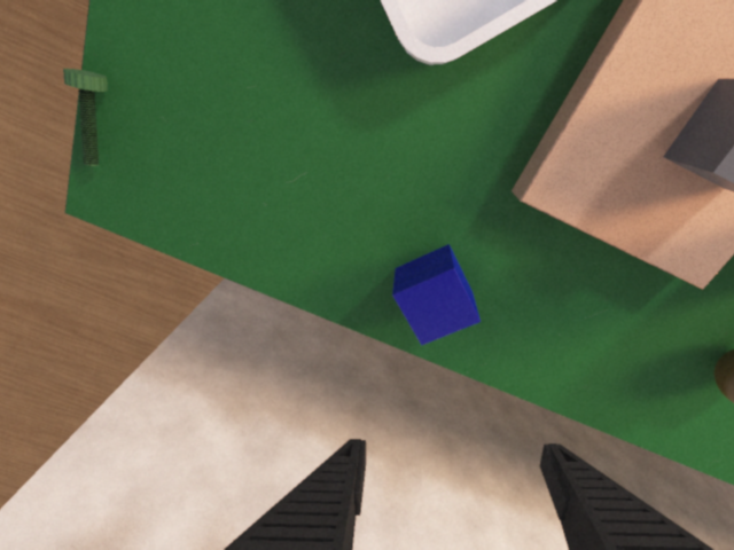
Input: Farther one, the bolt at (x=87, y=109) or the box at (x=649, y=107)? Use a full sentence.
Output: Ranking the bolt at (x=87, y=109) and the box at (x=649, y=107) by depth, the farther comes out as the bolt.
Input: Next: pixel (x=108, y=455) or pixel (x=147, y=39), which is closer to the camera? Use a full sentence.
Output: Measured from the camera, the closer of pixel (x=108, y=455) and pixel (x=147, y=39) is pixel (x=147, y=39).
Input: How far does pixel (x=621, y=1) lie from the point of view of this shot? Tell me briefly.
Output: Pixel (x=621, y=1) is at a depth of 20.3 cm.
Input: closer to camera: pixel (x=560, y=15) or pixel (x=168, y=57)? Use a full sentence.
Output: Of pixel (x=560, y=15) and pixel (x=168, y=57), the lower depth value goes to pixel (x=560, y=15).
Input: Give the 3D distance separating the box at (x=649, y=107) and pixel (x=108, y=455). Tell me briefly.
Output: Straight-line distance, the box at (x=649, y=107) to pixel (x=108, y=455): 57.9 cm.
